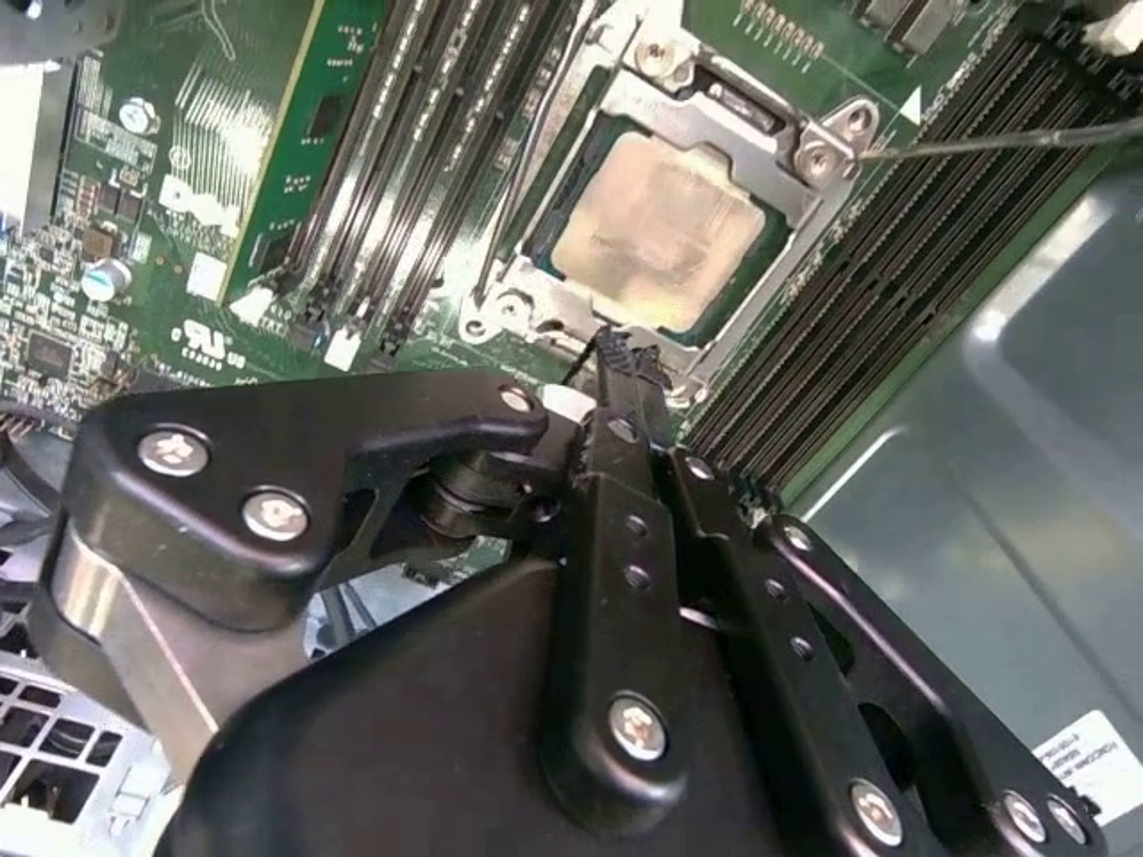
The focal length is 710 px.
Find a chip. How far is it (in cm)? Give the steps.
Pixel: (661, 231)
Opposite edges: (605, 312), (712, 152)
Size in the image = √((712 − 605)² + (312 − 152)²) = 192 px
Physical size ≈ 4.7 cm
Depth = focal length × physical size ÷ size in the image = 710 × 4.7 ÷ 192 = 17.4 cm
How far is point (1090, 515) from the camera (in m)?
0.15
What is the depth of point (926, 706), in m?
0.10
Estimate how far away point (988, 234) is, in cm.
18.3
